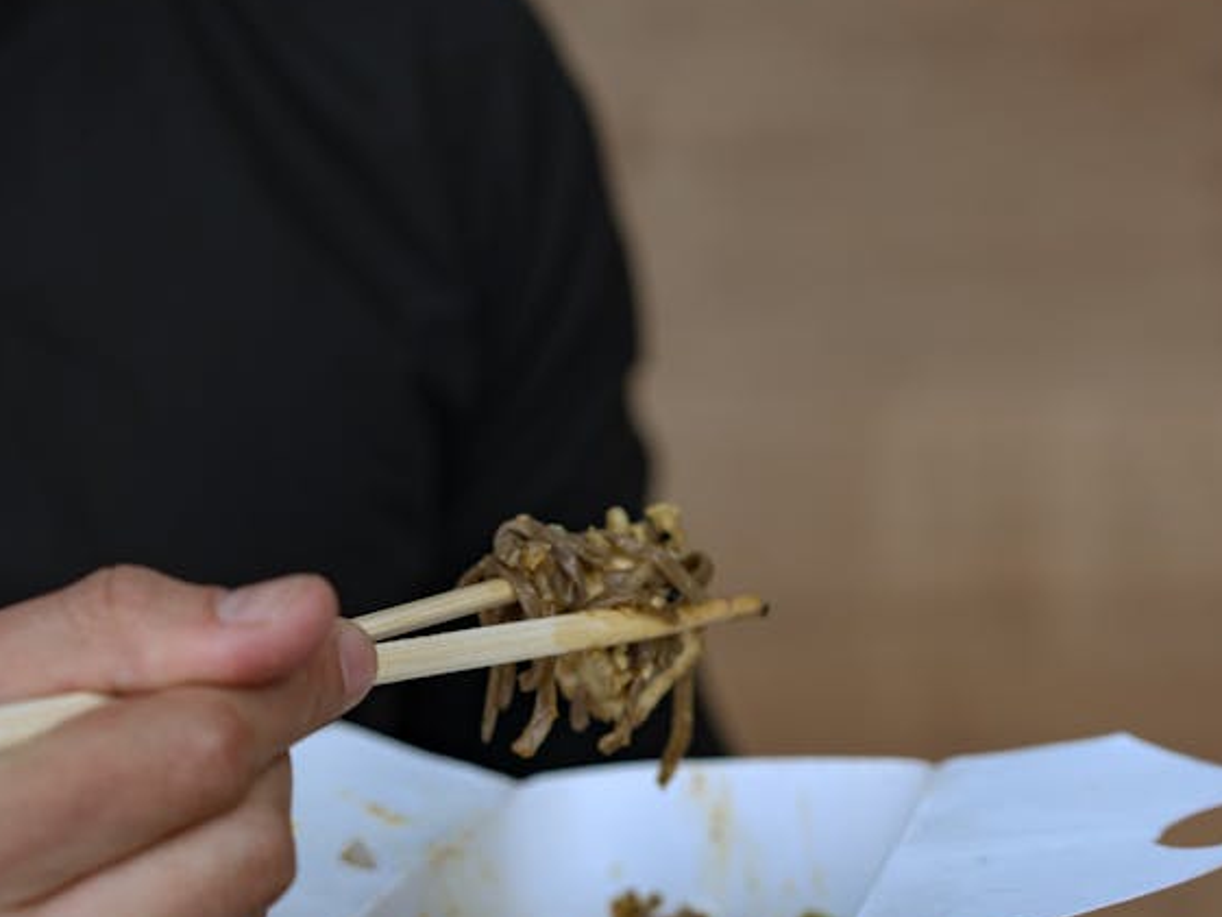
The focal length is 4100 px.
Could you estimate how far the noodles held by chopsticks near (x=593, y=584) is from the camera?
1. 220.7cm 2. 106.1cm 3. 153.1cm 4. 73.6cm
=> 4
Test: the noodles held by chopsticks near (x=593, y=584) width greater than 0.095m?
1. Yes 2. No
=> 2
